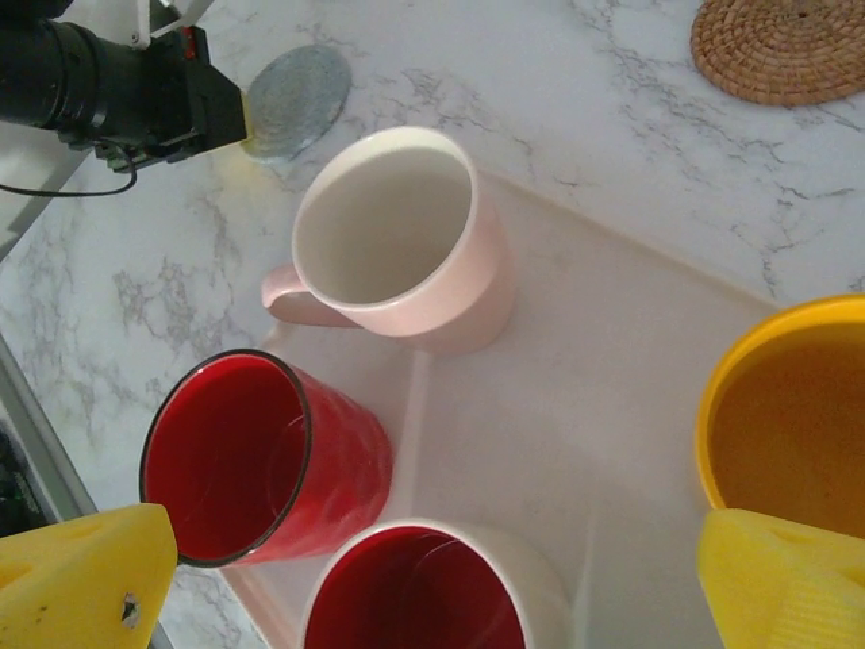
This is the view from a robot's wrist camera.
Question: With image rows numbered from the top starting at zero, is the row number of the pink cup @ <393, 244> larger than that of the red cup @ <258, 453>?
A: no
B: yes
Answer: A: no

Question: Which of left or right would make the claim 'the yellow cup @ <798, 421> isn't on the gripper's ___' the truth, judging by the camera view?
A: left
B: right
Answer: A: left

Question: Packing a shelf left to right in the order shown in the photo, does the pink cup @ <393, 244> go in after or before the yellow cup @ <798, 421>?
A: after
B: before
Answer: B: before

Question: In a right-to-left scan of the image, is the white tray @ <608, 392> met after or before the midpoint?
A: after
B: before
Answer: B: before

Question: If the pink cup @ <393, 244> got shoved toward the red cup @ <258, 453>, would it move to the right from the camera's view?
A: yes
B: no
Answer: B: no

